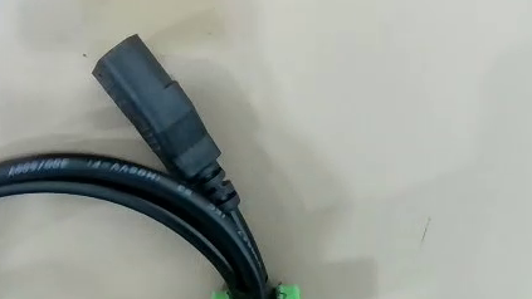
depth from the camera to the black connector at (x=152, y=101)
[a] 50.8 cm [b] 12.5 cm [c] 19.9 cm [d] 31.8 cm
b
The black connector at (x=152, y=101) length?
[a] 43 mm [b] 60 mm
b
